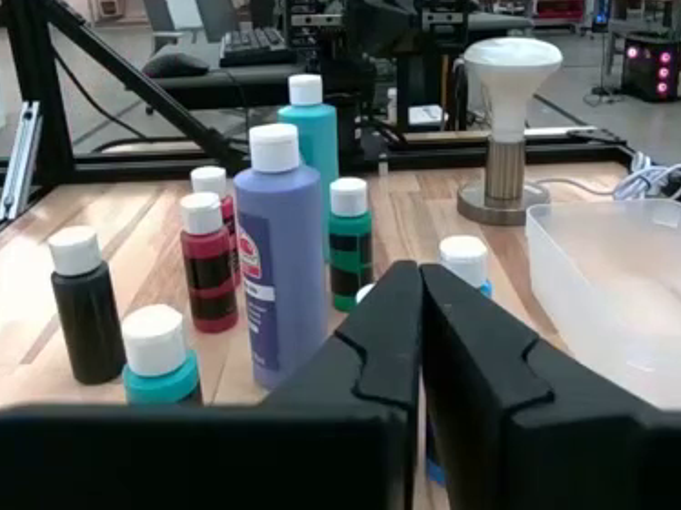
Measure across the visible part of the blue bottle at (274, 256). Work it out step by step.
Real size ≈ 4.5 cm
Opposite edges: (241, 259), (319, 253)
Size in the image = √((319 − 241)² + (259 − 253)²) = 78 px
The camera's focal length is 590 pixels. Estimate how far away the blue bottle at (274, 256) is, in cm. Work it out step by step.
Depth = focal length × real size / size in the image = 590 × 4.5 / 78 = 34.0 cm
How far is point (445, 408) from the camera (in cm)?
8.4
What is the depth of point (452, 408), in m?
0.080
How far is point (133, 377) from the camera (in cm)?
26.8
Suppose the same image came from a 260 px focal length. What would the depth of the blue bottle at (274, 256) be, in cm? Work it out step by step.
Depth = focal length × real size / size in the image = 260 × 4.5 / 78 = 15.0 cm
